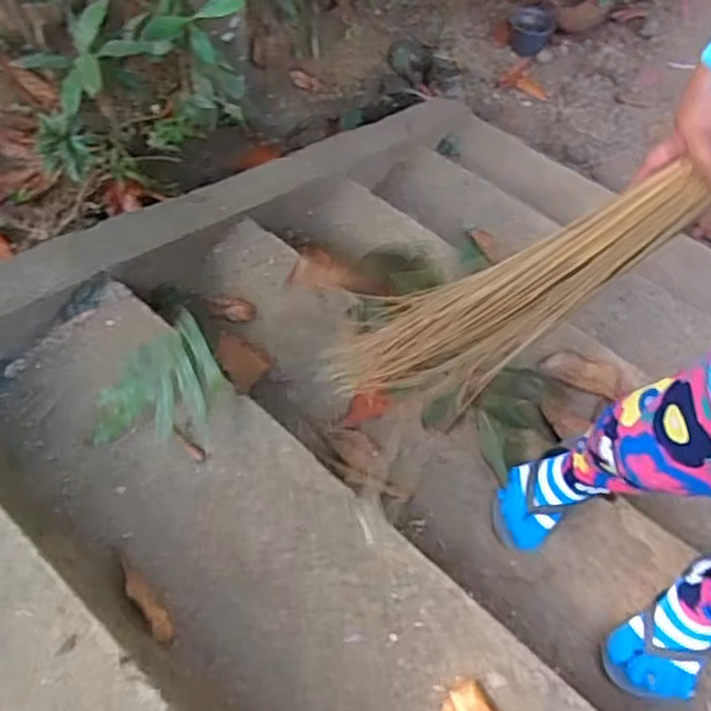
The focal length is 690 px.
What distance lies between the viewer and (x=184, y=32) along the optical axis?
4.556 ft

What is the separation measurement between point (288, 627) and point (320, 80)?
1.64 metres

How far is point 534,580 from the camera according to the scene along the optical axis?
1113 millimetres

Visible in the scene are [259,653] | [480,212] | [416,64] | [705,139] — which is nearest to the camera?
[705,139]

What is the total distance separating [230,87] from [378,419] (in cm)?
91.8

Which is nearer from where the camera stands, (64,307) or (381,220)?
(64,307)

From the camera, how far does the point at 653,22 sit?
234.8cm

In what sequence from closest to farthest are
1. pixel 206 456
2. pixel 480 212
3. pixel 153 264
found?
pixel 206 456 < pixel 153 264 < pixel 480 212

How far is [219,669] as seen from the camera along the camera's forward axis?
3.085ft

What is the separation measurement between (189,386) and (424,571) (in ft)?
1.36

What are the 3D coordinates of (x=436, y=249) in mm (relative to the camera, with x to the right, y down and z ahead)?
(188, -250, 1550)

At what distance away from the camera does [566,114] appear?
2.23 meters

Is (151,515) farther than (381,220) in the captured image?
No

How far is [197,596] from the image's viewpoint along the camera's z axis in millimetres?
982

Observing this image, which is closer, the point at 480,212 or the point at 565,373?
the point at 565,373

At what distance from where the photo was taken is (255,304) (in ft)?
4.27

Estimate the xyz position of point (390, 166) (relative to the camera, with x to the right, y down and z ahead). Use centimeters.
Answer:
(9.3, -50.3, 174.6)

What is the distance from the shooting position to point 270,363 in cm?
124.7

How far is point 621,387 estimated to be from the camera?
1366mm

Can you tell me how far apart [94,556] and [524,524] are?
628mm

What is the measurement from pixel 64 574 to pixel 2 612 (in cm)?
7.4

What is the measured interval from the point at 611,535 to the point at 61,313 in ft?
3.08

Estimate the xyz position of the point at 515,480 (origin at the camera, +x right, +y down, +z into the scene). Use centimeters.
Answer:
(25.6, 18.8, 113.2)
